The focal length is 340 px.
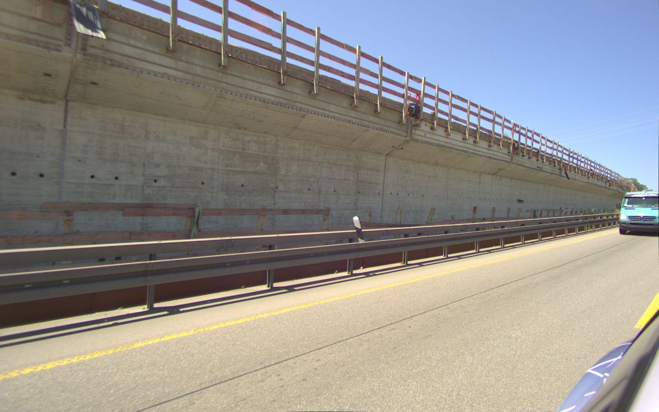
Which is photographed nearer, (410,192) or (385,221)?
(385,221)

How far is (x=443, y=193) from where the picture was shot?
16.3 m

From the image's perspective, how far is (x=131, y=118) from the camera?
756 cm

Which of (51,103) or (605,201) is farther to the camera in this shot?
(605,201)

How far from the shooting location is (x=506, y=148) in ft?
60.5

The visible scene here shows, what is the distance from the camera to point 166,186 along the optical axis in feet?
26.6

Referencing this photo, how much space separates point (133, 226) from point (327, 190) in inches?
229

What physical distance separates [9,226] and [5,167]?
1.06 metres

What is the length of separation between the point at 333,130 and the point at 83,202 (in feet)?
22.1

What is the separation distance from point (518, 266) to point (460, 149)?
8088 mm

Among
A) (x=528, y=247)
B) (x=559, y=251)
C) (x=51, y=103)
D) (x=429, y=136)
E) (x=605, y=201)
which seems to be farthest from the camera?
(x=605, y=201)

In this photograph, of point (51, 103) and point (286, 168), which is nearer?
point (51, 103)

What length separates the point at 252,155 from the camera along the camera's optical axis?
376 inches

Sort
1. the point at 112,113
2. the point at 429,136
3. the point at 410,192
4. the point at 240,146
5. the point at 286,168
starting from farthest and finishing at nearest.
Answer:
the point at 410,192, the point at 429,136, the point at 286,168, the point at 240,146, the point at 112,113

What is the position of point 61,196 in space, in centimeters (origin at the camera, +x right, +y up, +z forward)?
(-527, 10, 681)

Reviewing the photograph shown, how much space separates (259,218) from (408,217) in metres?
7.18

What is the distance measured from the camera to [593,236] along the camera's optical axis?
1594 cm

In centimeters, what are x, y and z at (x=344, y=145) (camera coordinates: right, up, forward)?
(68, 188, 1173)

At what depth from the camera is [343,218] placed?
11942 mm

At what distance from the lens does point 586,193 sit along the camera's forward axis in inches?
1405

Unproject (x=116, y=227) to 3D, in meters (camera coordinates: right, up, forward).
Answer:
(-4.56, -0.53, 7.45)

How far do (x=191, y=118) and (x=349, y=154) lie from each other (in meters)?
5.55

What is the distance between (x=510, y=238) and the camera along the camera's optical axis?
14507mm
